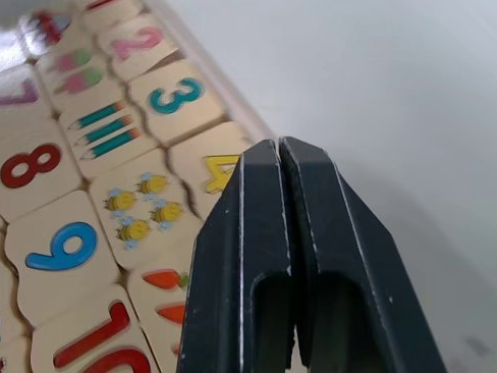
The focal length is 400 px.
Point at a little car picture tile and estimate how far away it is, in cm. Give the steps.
Pixel: (140, 198)
Opposite edges: (104, 228), (182, 189)
Size in pixels = √((182 - 104)² + (228 - 189)²) = 87 px
True size ≈ 2.7 cm
Depth = focal length · true size / size in pixels = 400 · 2.7 / 87 = 12.4 cm
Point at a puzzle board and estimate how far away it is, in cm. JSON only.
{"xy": [80, 135], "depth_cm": 14.4}
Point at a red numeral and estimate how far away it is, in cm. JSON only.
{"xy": [12, 180], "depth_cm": 13.4}
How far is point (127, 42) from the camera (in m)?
0.174
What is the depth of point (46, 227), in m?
0.123
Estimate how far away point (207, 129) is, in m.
0.144
